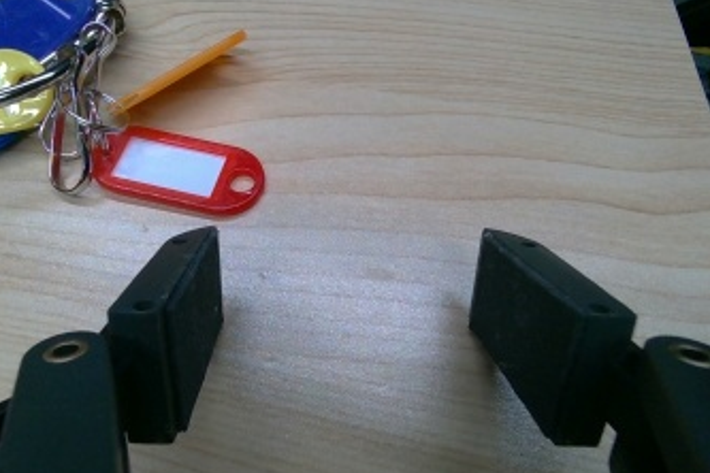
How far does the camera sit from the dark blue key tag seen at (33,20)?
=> 13.3 centimetres
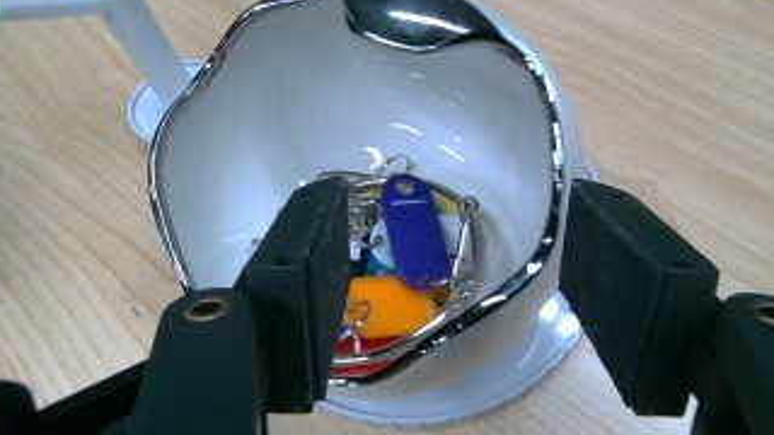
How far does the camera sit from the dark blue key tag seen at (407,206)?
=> 19.9 centimetres
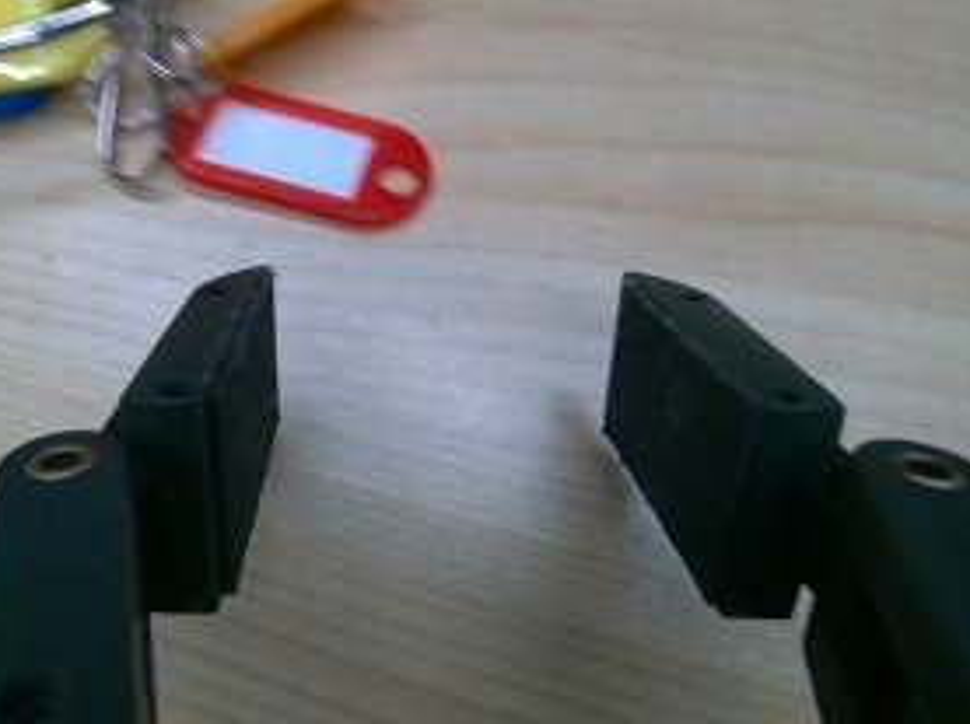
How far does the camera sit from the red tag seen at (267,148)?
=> 13.4 centimetres
